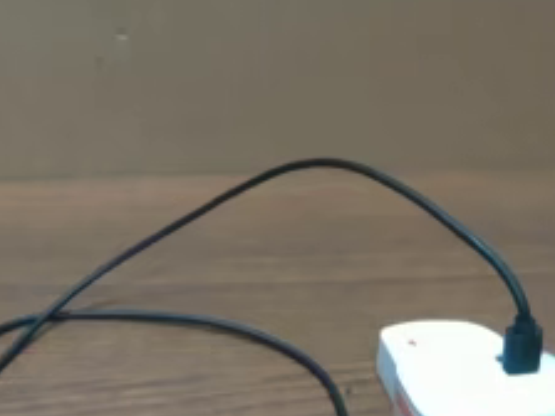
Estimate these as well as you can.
Q: Of the point at (481, 186) and the point at (360, 342), which has the smaller depth? Answer in a sentence.
A: For the point at (481, 186) versus the point at (360, 342), closer to the camera is the point at (360, 342).
Q: Of the point at (298, 402) and the point at (432, 142), which has the smaller depth? Answer in a sentence.
A: For the point at (298, 402) versus the point at (432, 142), closer to the camera is the point at (298, 402).
Q: Of the point at (380, 199) and the point at (469, 409), which has the smaller depth? Answer in a sentence.
A: For the point at (380, 199) versus the point at (469, 409), closer to the camera is the point at (469, 409).
Q: Could you estimate how far the point at (73, 127) is from the camera? Answer in a sentence.
A: From the viewpoint of this photo, the point at (73, 127) is 23.9 inches away.
